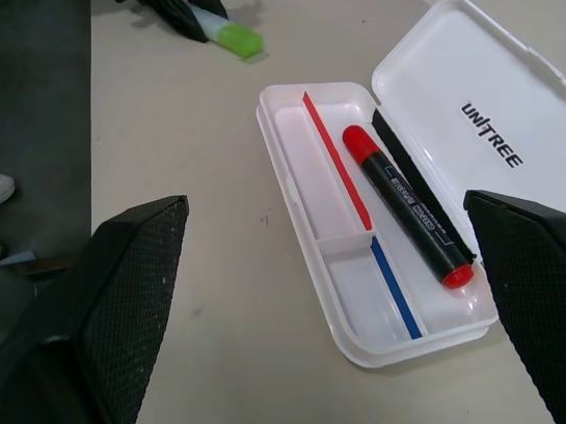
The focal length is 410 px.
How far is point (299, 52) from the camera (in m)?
0.367
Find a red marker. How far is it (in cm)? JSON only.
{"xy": [442, 257], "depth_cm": 21.4}
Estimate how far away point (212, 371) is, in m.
0.179
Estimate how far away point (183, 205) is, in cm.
10.0
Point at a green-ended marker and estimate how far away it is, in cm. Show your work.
Location: (228, 34)
Endpoints: (198, 19), (260, 50)
Size in pixels = √((260 - 198)² + (50 - 19)²) = 69 px
True size ≈ 6.2 cm
Distance = focal length · true size / size in pixels = 410 · 6.2 / 69 = 36.8 cm
